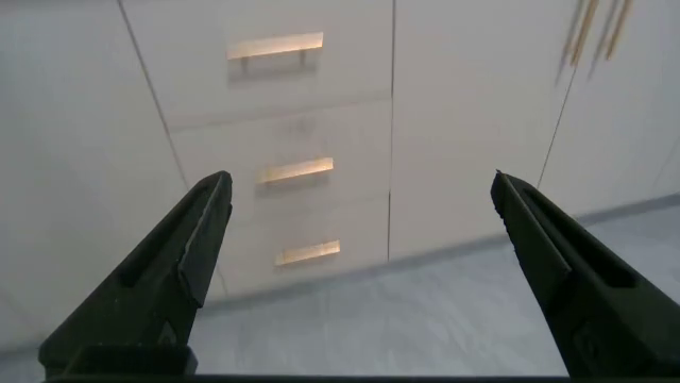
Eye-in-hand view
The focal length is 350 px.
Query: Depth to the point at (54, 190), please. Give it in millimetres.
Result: 599mm
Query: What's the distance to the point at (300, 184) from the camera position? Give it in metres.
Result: 0.715m
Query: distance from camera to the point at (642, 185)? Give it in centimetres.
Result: 104.1cm
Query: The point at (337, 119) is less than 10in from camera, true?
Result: no
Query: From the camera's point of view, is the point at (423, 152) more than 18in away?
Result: yes
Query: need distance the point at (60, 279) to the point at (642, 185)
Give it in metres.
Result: 1.546m
